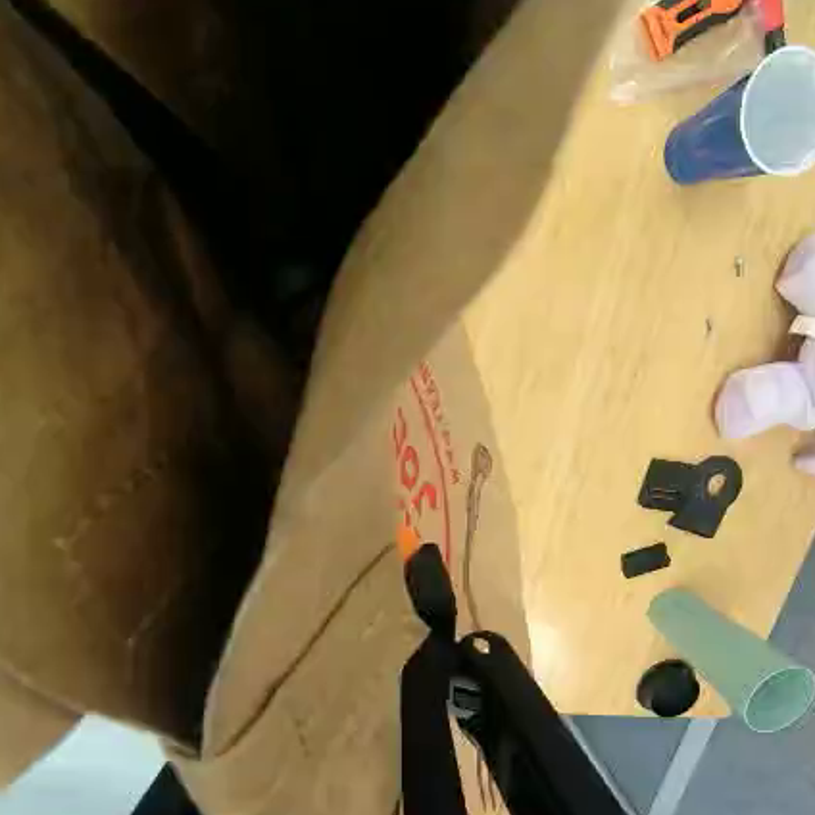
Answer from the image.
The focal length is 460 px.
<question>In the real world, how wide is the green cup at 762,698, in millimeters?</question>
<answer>about 73 mm</answer>
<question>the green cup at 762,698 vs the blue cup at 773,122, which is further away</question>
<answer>the green cup</answer>
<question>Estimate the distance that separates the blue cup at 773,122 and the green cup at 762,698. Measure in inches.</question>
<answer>about 23.6 in</answer>
